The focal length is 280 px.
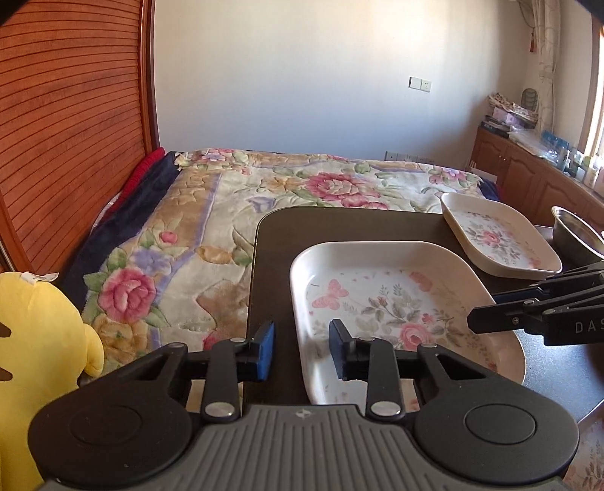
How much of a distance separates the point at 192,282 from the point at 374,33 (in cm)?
185.5

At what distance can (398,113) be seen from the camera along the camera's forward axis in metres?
1.698

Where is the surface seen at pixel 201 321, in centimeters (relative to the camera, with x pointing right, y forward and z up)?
(-18.1, 46.3, -10.1)

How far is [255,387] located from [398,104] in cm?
202.6

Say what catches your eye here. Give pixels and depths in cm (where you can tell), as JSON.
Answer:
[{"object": "steel bowl", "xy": [578, 234]}, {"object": "dark tabletop", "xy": [279, 242], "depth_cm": 24.5}]

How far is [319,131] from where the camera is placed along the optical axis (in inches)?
69.92

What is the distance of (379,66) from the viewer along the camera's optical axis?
1487 mm

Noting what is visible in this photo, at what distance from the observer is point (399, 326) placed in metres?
0.178

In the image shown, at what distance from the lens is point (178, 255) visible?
0.566 meters

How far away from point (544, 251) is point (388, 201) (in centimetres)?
70.1

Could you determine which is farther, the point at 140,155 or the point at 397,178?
the point at 397,178

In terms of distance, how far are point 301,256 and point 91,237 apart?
1.925ft

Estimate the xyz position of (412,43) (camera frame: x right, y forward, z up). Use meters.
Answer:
(0.724, 1.360, 1.476)

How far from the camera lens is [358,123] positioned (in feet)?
5.723

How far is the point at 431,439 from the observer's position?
0.151ft

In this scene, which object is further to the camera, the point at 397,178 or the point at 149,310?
the point at 397,178

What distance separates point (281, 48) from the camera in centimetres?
139.5

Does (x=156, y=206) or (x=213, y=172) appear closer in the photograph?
(x=156, y=206)
